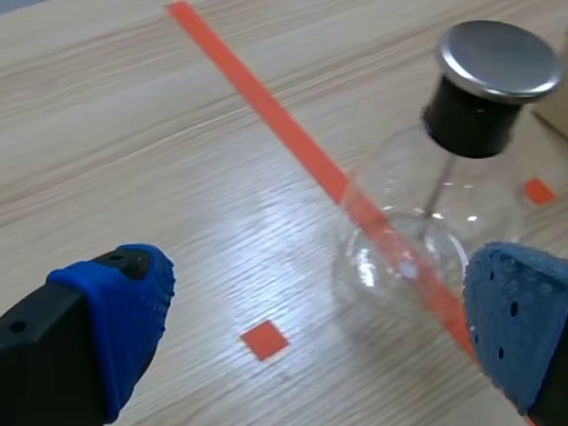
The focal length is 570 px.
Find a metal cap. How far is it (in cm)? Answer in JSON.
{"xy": [497, 61], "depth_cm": 22.2}
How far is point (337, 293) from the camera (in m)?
0.336
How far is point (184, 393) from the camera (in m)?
0.300
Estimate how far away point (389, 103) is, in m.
0.431
